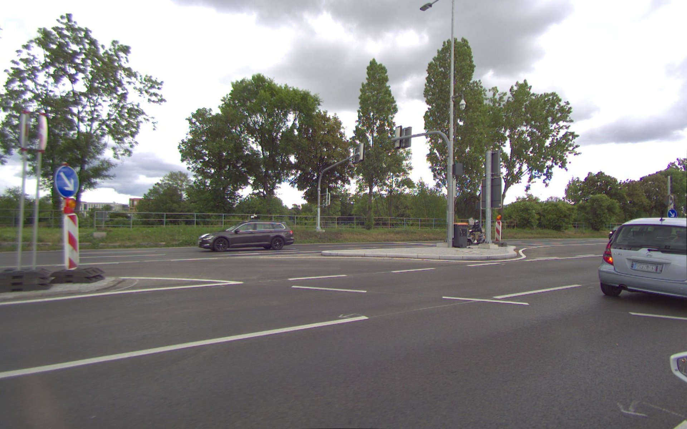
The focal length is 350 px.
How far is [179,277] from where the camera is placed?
27.1 ft

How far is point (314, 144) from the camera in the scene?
33837 mm

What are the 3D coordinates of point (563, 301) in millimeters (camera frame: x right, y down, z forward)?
(4066, 1512, 6601)

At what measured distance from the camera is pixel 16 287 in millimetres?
5959

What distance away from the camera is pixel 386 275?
8932mm

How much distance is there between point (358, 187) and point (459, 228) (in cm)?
2793

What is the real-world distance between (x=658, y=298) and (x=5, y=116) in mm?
35555

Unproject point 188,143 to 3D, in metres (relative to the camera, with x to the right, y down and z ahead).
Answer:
(-13.17, -5.90, 29.33)

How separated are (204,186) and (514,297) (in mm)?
29294

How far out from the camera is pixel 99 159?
26822mm

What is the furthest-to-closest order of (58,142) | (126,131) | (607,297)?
1. (126,131)
2. (58,142)
3. (607,297)

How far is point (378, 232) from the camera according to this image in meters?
31.4

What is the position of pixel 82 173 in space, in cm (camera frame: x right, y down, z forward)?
(-1914, -305, 2553)

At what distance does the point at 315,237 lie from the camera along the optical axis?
1081 inches

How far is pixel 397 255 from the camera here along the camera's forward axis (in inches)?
506

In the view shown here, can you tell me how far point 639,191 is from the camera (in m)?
69.8

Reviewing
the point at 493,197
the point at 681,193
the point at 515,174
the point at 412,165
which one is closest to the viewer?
the point at 493,197

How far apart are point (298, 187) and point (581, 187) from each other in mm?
57842

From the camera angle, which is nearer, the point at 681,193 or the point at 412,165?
the point at 412,165

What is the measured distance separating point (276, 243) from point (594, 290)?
46.4 feet

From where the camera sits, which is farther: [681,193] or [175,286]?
[681,193]

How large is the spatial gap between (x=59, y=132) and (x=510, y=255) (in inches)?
1213
